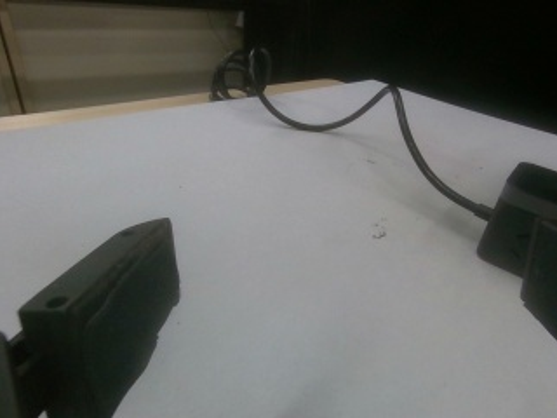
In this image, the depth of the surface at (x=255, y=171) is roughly 13 inches.
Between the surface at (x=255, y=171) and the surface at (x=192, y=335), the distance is 7 inches.
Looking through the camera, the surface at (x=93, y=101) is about 57 inches away.
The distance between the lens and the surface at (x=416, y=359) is 7 inches.
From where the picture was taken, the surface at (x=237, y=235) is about 10 inches away.
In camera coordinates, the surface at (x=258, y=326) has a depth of 7 inches.
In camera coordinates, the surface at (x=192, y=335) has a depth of 7 inches.
